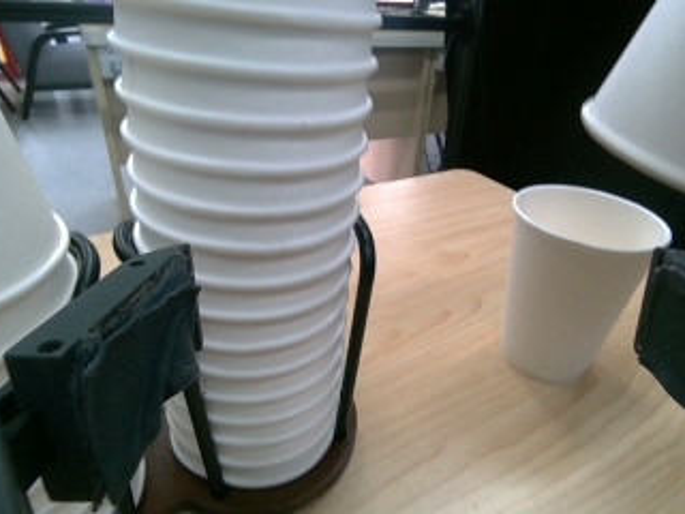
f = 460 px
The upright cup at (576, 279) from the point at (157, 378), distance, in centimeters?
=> 23.4
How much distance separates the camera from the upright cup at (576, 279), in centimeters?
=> 24.8
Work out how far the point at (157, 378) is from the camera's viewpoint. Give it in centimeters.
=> 7.8
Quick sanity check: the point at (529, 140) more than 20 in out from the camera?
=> Yes.
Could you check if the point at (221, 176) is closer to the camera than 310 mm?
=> Yes.
